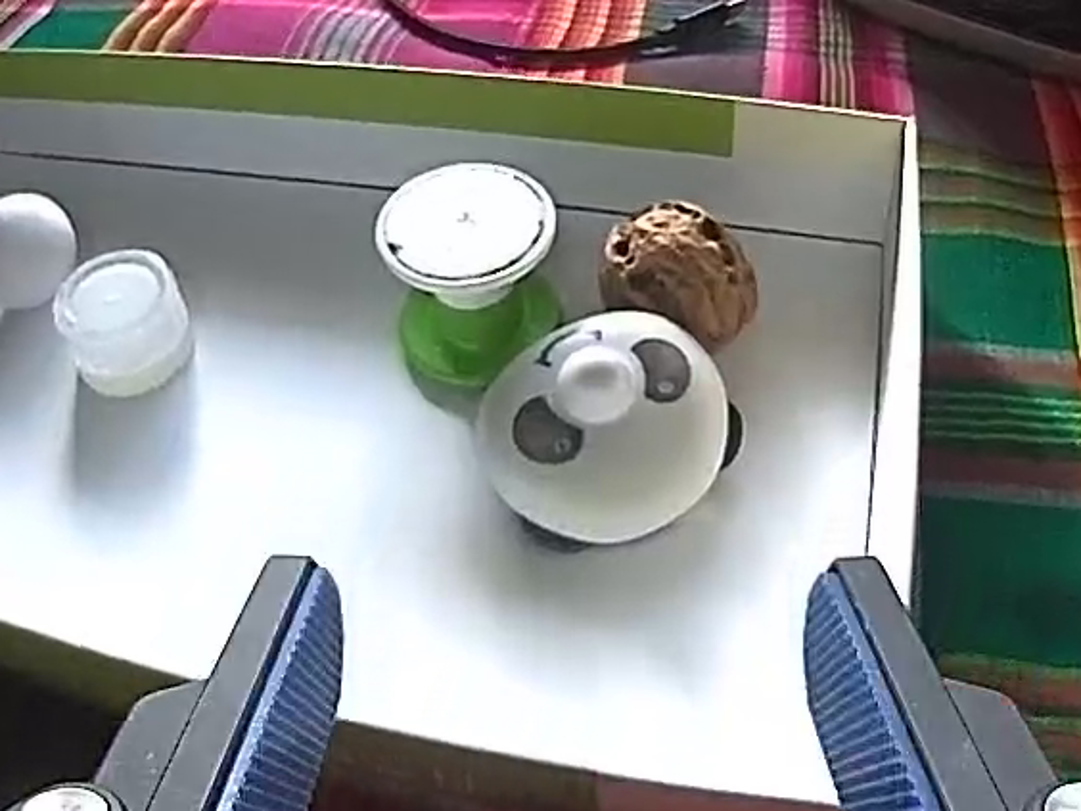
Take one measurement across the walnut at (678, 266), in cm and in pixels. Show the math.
True size ~ 3.1 cm
Endpoints: (610, 236), (757, 301)
Apparent size = sqrt((757 - 610)**2 + (301 - 236)**2) = 161 px
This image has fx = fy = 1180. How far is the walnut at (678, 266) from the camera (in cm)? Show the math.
Distance = focal length * true size / apparent size = 1180 * 3.1 / 161 = 22.7 cm
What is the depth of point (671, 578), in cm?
20.0
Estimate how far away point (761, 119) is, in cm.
23.9
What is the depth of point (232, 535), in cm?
20.9
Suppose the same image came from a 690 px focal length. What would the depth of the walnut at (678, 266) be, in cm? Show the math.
Distance = focal length * true size / apparent size = 690 * 3.1 / 161 = 13.3 cm
